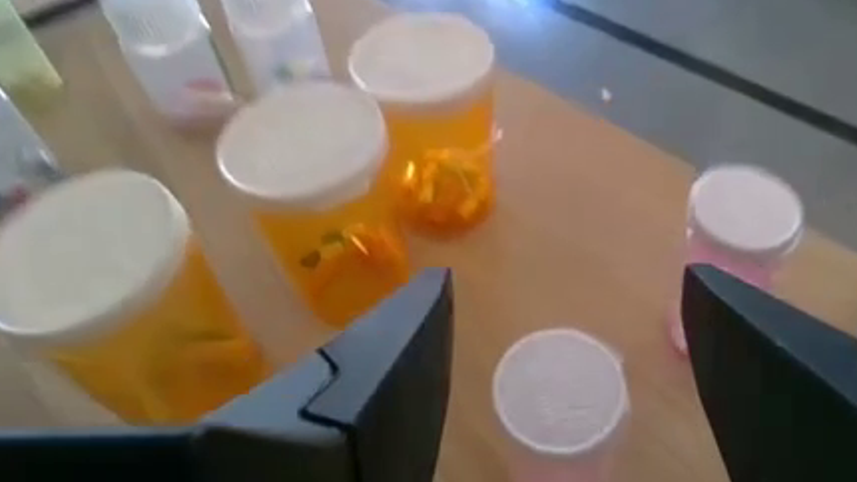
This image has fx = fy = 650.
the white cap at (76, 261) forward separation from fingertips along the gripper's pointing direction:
3 centimetres
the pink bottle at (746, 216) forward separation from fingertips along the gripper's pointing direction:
5 centimetres
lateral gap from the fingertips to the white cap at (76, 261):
left: 11 centimetres
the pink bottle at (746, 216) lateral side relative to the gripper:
right
